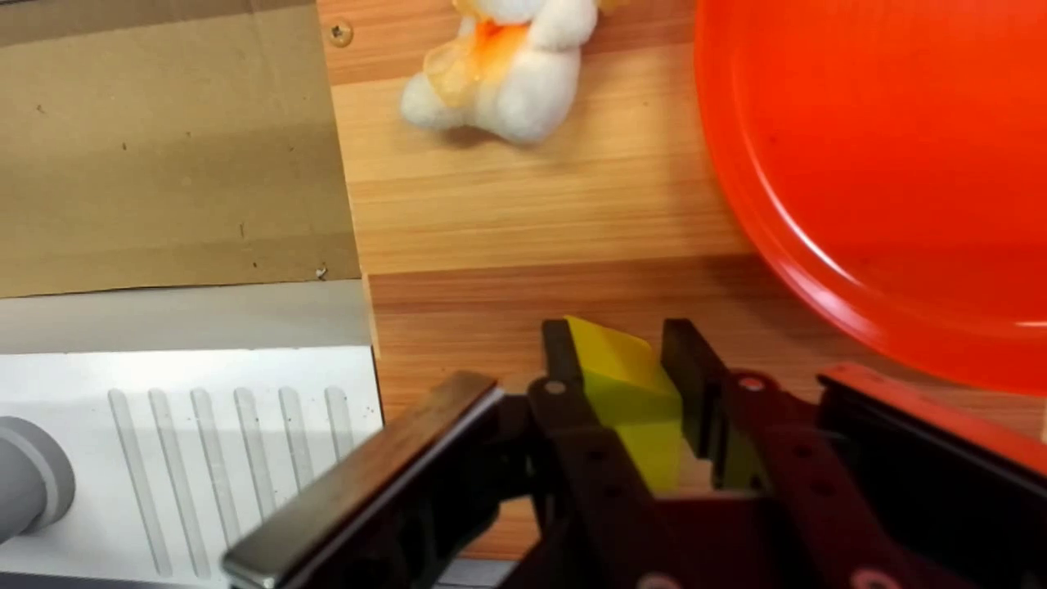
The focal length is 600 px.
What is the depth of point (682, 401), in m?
0.15
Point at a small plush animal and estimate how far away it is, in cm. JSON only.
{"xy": [496, 83], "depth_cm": 14.8}
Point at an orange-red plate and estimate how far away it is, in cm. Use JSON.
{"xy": [873, 96], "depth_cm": 15.4}
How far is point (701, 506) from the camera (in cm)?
9.0
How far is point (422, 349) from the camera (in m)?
0.20
